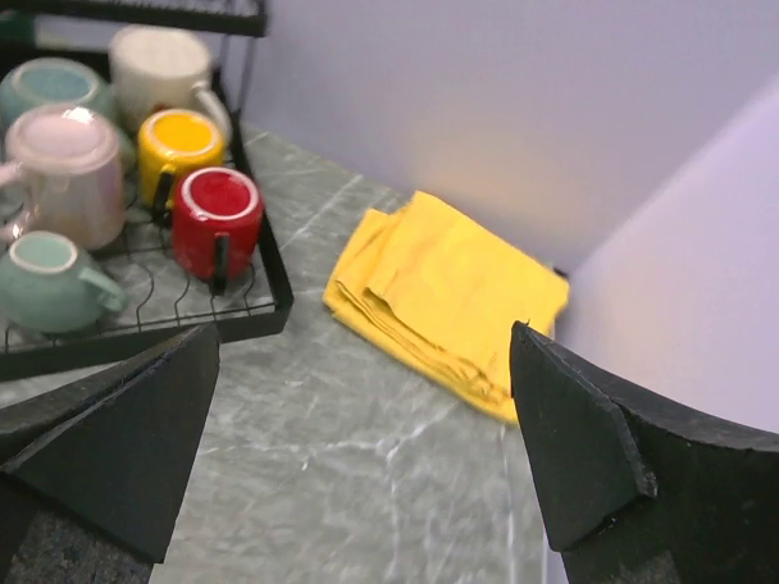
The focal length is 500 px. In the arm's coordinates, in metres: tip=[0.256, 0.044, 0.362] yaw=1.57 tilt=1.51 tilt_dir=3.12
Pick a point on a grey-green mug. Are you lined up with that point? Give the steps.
Grey-green mug: pixel (51, 290)
Going straight down, the gripper lands at: (243, 534)
Offset right in the image ≈ -0.193 m
Offset up in the image ≈ 0.162 m
Image right, in the arm's axes = (cos(yaw), sin(yaw)) = (cos(1.57), sin(1.57)) = (0.001, 1.000)
Image up, in the arm's axes = (-sin(yaw), cos(yaw)) = (-1.000, 0.001)
Move = offset right * image right + offset up * image up = -0.193 * (0.001, 1.000) + 0.162 * (-1.000, 0.001) = (-0.162, -0.193) m
Target = tip + move = (0.256, 0.044) + (-0.162, -0.193) = (0.094, -0.149) m
Length of the move = sqrt((-0.162)^2 + (-0.193)^2) = 0.252 m
Lined up (within 0.02 m)? 0.252 >= 0.02, so no
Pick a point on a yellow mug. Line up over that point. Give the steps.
Yellow mug: pixel (180, 141)
Going straight down, the gripper lands at: (243, 534)
Offset right in the image ≈ -0.131 m
Offset up in the image ≈ 0.340 m
Image right, in the arm's axes = (cos(yaw), sin(yaw)) = (cos(1.57), sin(1.57)) = (0.001, 1.000)
Image up, in the arm's axes = (-sin(yaw), cos(yaw)) = (-1.000, 0.001)
Move = offset right * image right + offset up * image up = -0.131 * (0.001, 1.000) + 0.340 * (-1.000, 0.001) = (-0.340, -0.131) m
Target = tip + move = (0.256, 0.044) + (-0.340, -0.131) = (-0.084, -0.087) m
Length of the move = sqrt((-0.340)^2 + (-0.131)^2) = 0.364 m
Lined up before the move (within 0.02 m)? 0.364 >= 0.02, so no
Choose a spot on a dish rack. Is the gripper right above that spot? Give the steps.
Dish rack: pixel (171, 301)
Going straight down, the gripper lands at: (243, 534)
Offset right in the image ≈ -0.110 m
Offset up in the image ≈ 0.215 m
Image right, in the arm's axes = (cos(yaw), sin(yaw)) = (cos(1.57), sin(1.57)) = (0.001, 1.000)
Image up, in the arm's axes = (-sin(yaw), cos(yaw)) = (-1.000, 0.001)
Move = offset right * image right + offset up * image up = -0.110 * (0.001, 1.000) + 0.215 * (-1.000, 0.001) = (-0.215, -0.110) m
Target = tip + move = (0.256, 0.044) + (-0.215, -0.110) = (0.041, -0.066) m
Length of the move = sqrt((-0.215)^2 + (-0.110)^2) = 0.242 m
Lined up (within 0.02 m)? 0.242 >= 0.02, so no
